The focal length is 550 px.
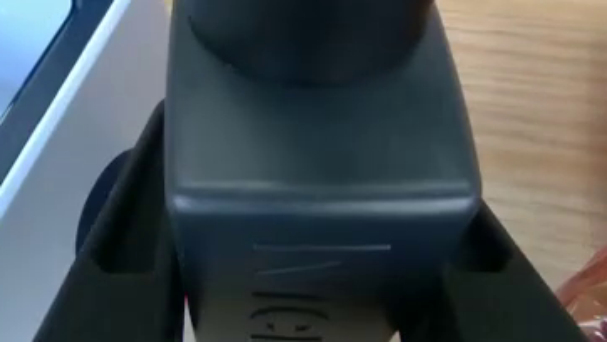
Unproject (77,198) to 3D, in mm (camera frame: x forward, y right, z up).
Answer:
(133, -56, -7)

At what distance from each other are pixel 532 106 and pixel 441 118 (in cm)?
16.9

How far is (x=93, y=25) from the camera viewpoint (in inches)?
5.38

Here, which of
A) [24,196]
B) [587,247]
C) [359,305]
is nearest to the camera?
[359,305]

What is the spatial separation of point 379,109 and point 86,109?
0.087 meters

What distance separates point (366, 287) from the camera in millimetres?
82

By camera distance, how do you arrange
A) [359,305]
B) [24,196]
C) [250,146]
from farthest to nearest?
[24,196] > [359,305] > [250,146]

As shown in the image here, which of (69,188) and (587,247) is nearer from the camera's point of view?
(69,188)

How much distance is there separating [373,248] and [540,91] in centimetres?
18.2

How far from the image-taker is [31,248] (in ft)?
0.398

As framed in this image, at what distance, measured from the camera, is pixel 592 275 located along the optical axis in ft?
0.448

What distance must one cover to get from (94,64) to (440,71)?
3.61 inches

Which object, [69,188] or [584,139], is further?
[584,139]

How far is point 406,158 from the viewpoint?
0.227ft

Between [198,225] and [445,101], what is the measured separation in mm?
35

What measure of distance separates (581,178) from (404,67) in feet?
0.513

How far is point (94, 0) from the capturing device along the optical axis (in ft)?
0.461

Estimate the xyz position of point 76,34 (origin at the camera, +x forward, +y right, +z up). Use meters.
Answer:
(0.136, -0.059, 0.036)

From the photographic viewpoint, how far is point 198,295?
8.2 cm

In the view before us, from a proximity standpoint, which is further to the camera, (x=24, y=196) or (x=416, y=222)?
(x=24, y=196)

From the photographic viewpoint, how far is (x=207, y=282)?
0.079m

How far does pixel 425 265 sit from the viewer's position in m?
0.078

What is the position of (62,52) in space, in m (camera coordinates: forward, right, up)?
(0.134, -0.062, 0.030)
